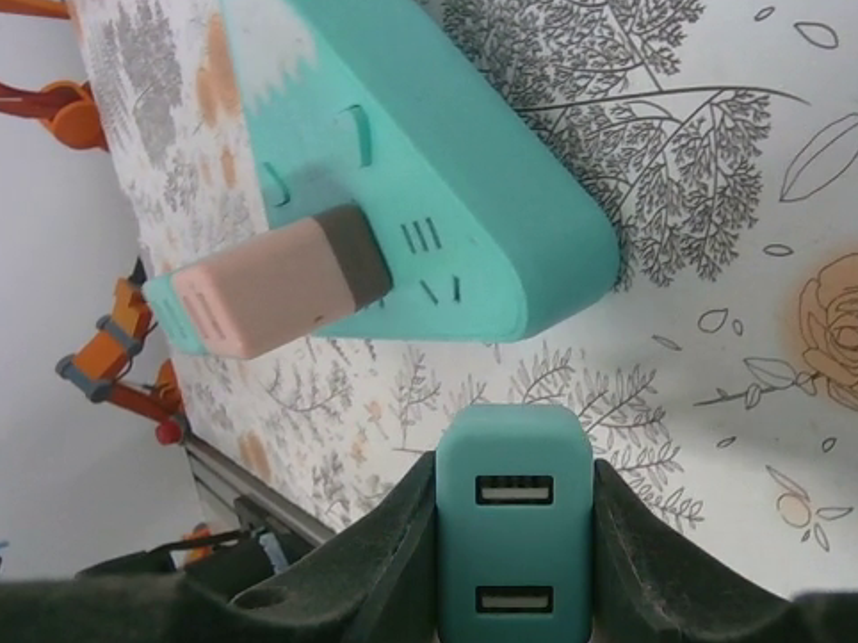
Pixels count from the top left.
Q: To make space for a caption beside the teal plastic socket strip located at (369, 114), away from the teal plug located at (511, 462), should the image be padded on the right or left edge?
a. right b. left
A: b
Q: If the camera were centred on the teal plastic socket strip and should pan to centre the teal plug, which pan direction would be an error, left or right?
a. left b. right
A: a
